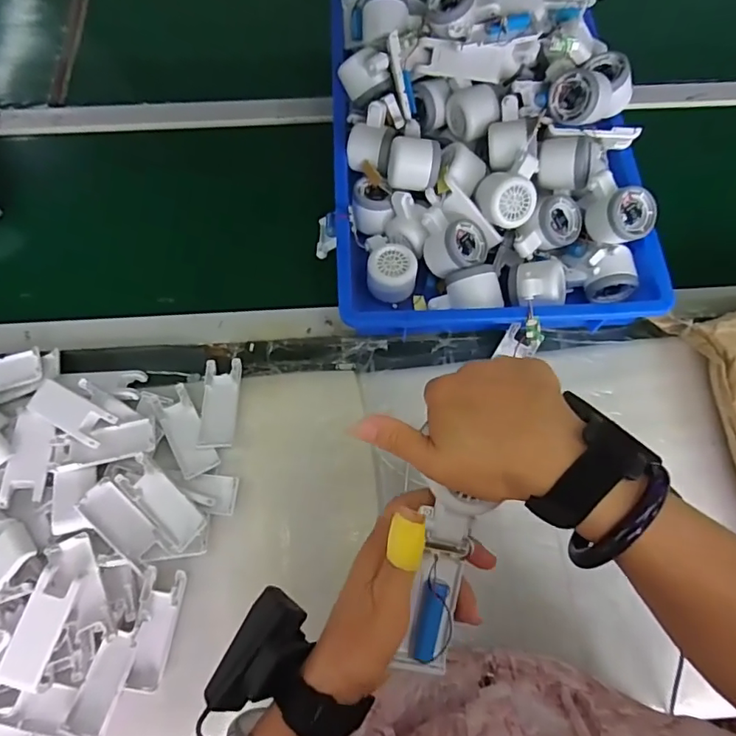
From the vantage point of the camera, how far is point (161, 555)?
1.668 feet

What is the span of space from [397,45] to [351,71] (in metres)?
0.066

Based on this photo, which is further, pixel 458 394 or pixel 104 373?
pixel 104 373

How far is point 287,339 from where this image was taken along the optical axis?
0.615m

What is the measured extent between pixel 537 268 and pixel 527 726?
0.425m

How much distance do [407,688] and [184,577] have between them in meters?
0.241

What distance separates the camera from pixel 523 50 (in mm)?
596

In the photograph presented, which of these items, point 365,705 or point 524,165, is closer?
point 365,705

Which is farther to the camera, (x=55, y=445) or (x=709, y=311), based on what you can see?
(x=709, y=311)

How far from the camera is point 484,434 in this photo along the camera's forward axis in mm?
281

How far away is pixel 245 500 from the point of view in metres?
0.537

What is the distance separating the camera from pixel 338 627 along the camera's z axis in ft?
1.024

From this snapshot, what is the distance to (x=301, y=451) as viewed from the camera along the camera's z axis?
55.0 centimetres

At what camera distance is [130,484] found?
1.745 ft

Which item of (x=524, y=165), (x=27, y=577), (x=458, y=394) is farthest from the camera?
(x=524, y=165)

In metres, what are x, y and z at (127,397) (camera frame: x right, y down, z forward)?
(-0.262, 0.032, 0.566)

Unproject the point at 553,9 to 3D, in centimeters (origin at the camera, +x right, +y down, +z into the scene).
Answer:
(23.9, -46.1, 64.1)

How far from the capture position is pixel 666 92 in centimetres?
75.9

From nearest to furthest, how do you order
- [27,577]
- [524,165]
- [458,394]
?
[458,394] → [27,577] → [524,165]

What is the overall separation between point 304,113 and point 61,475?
1.901 feet

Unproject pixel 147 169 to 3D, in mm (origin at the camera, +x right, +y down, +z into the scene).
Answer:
(-321, -291, 746)

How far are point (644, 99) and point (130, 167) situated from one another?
2.563 ft

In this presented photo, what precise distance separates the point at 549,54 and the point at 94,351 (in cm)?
65.4
